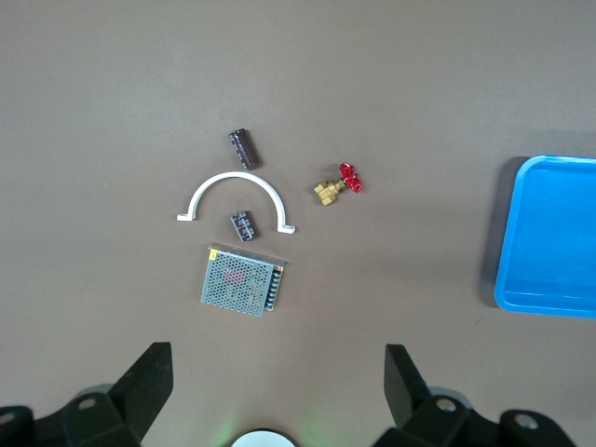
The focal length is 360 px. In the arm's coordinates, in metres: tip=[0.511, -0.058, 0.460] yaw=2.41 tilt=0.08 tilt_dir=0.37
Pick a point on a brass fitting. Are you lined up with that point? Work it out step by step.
Brass fitting: pixel (328, 190)
Where the gripper would land: (305, 219)
Error right in the picture ≈ 0.039 m
Error up in the picture ≈ 0.051 m
Picture right, in the arm's axes = (cos(yaw), sin(yaw)) = (cos(2.41), sin(2.41)) = (-0.744, 0.668)
Picture up, in the arm's axes = (-sin(yaw), cos(yaw)) = (-0.668, -0.744)
Move = error right × picture right + error up × picture up = 0.039 × (-0.744, 0.668) + 0.051 × (-0.668, -0.744) = (-0.063, -0.012) m
New position = tip + move = (0.511, -0.058) + (-0.063, -0.012) = (0.448, -0.070) m
Distance to move = √((-0.063)² + (-0.012)²) = 0.064 m
Lined up (within 0.02 m)? 0.064 ≥ 0.02, so no
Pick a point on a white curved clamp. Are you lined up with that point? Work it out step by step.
White curved clamp: pixel (284, 228)
Where the gripper would land: (305, 219)
Error right in the picture ≈ -0.035 m
Error up in the picture ≈ -0.012 m
Picture right, in the arm's axes = (cos(yaw), sin(yaw)) = (cos(2.41), sin(2.41)) = (-0.744, 0.668)
Picture up, in the arm's axes = (-sin(yaw), cos(yaw)) = (-0.668, -0.744)
Move = error right × picture right + error up × picture up = -0.035 × (-0.744, 0.668) + (-0.012) × (-0.668, -0.744) = (0.034, -0.014) m
New position = tip + move = (0.511, -0.058) + (0.034, -0.014) = (0.545, -0.072) m
Distance to move = √(0.034² + (-0.014)²) = 0.037 m
Lined up (within 0.02 m)? 0.037 ≥ 0.02, so no
